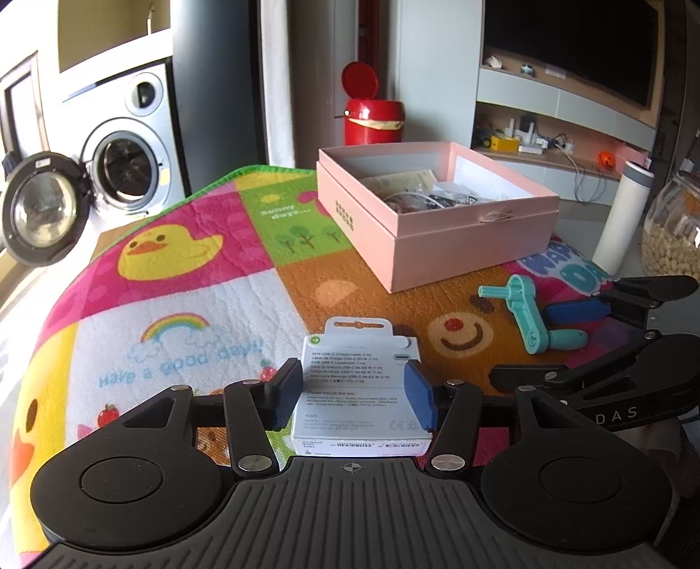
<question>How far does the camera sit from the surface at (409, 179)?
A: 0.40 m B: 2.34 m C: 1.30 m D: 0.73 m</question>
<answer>A: 0.40 m</answer>
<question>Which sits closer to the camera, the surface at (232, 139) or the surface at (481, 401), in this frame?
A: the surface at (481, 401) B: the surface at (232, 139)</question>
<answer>A: the surface at (481, 401)</answer>
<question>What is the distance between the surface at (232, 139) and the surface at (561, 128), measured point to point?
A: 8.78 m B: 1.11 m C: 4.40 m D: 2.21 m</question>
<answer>D: 2.21 m</answer>
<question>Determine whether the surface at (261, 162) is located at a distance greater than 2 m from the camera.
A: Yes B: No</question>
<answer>B: No</answer>
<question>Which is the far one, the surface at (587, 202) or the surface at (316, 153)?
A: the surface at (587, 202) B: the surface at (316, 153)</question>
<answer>A: the surface at (587, 202)</answer>
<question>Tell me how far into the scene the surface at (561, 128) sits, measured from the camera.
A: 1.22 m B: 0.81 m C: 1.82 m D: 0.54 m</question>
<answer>C: 1.82 m</answer>
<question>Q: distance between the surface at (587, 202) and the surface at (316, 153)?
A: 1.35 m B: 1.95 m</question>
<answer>B: 1.95 m</answer>
